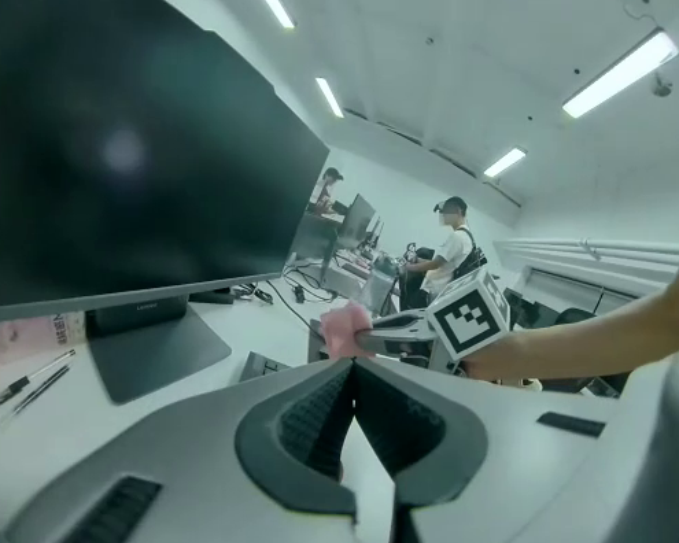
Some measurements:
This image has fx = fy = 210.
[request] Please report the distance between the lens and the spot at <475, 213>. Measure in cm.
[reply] The spot at <475, 213> has a depth from the camera of 430.5 centimeters.
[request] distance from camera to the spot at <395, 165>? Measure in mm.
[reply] Along the camera's viewing axis, the spot at <395, 165> is 4471 millimeters out.
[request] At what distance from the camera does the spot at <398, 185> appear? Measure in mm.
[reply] The spot at <398, 185> appears at a camera distance of 4522 millimeters.
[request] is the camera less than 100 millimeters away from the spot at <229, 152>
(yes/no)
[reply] no
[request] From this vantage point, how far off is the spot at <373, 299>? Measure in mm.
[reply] Along the camera's viewing axis, the spot at <373, 299> is 626 millimeters out.
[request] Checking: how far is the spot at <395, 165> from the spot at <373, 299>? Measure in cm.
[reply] The 3D distance between the spot at <395, 165> and the spot at <373, 299> comes to 480.8 centimeters.
